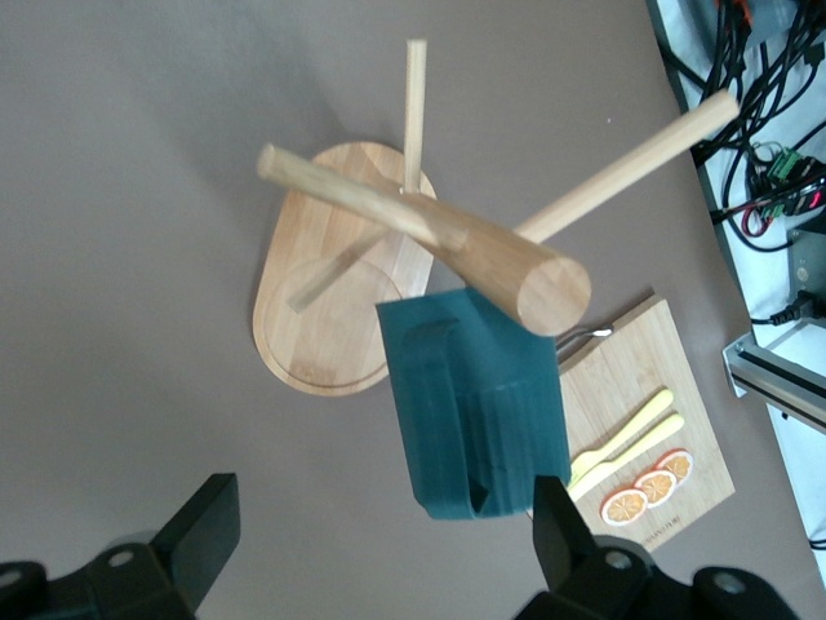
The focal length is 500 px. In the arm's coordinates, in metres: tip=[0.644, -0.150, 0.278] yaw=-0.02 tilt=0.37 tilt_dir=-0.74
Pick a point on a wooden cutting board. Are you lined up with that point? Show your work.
Wooden cutting board: at (612, 375)
Spot straight below the gripper: (310, 287)
Gap right in the picture: about 0.299 m
Gap up in the picture: about -0.119 m
Picture right, in the arm's axes = (cos(yaw), sin(yaw)) = (cos(-0.02), sin(-0.02)) = (1.000, -0.020)
Picture up, in the arm's axes = (-sin(yaw), cos(yaw)) = (0.020, 1.000)
Move = gap right * picture right + gap up * picture up = 0.299 * (1.000, -0.020) + (-0.119) * (0.020, 1.000) = (0.297, -0.125) m
Target = tip + move = (0.644, -0.150) + (0.297, -0.125) = (0.941, -0.275) m
Length of the move = sqrt(0.297^2 + (-0.125)^2) = 0.322 m
Lined up (within 0.02 m)? 0.322 >= 0.02, so no
